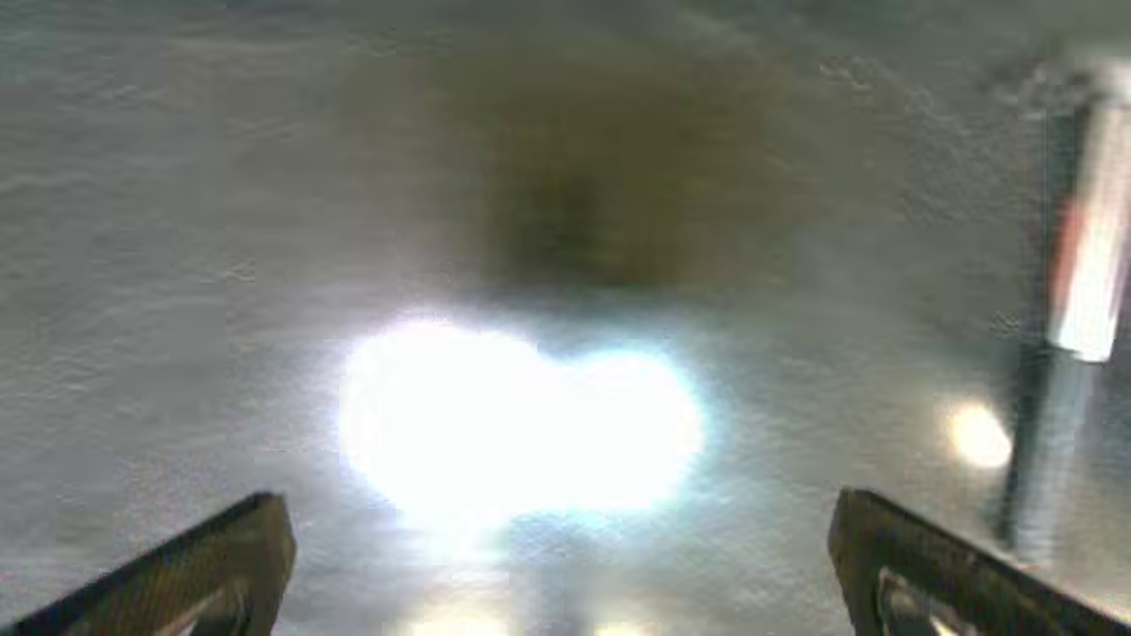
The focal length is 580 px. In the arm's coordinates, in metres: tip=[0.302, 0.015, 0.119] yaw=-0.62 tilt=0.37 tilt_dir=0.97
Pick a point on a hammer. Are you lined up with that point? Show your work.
Hammer: pixel (1089, 265)
Going straight down, the gripper lands at: (569, 366)
Offset right in the picture ≈ 0.186 m
Offset up in the picture ≈ 0.043 m
Picture right, in the arm's axes = (cos(yaw), sin(yaw)) = (cos(-0.62), sin(-0.62)) = (0.814, -0.581)
Picture up, in the arm's axes = (-sin(yaw), cos(yaw)) = (0.581, 0.814)
Move = offset right × picture right + offset up × picture up = 0.186 × (0.814, -0.581) + 0.043 × (0.581, 0.814) = (0.176, -0.073) m
Target = tip + move = (0.302, 0.015) + (0.176, -0.073) = (0.478, -0.058) m
Length of the move = √(0.176² + (-0.073)²) = 0.191 m
Lined up (within 0.02 m)? 0.191 ≥ 0.02, so no
